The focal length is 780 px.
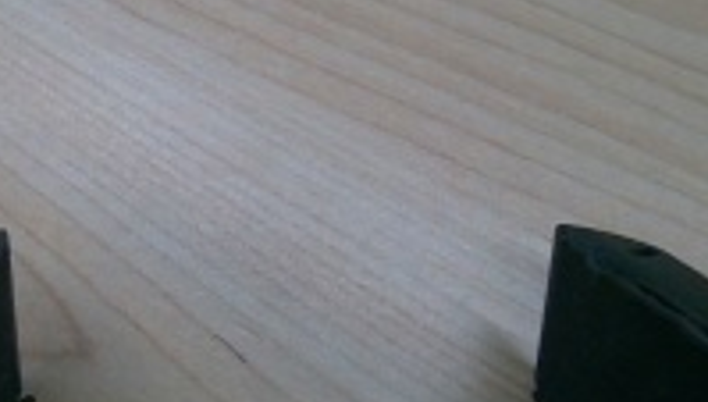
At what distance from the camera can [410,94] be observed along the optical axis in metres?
0.139

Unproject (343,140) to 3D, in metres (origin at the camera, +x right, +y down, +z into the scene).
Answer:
(-0.002, -0.010, 0.132)

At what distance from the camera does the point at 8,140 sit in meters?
0.121

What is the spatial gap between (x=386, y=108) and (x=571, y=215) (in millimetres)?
34

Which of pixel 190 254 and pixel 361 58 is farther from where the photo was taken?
pixel 361 58

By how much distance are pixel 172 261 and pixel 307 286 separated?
0.069 feet

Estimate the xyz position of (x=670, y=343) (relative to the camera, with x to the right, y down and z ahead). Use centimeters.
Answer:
(2.8, 1.3, 7.5)

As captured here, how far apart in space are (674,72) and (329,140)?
0.212 feet

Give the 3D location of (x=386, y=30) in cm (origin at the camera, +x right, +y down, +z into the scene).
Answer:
(0.5, -3.1, 14.5)

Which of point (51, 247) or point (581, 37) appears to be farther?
point (581, 37)

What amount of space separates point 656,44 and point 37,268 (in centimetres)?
11.7

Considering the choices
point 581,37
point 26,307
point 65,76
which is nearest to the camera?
point 26,307

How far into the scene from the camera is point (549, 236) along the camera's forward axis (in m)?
0.129

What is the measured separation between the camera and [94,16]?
0.136 metres

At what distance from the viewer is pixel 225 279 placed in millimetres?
116

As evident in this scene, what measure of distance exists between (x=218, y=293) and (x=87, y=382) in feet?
0.076

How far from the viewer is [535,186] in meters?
0.133

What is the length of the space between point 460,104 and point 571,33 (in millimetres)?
28

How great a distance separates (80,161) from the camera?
121 millimetres

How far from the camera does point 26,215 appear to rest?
115 millimetres

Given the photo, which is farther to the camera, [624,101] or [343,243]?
[624,101]

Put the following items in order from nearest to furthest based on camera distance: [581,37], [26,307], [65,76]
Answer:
[26,307]
[65,76]
[581,37]

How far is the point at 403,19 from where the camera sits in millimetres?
147
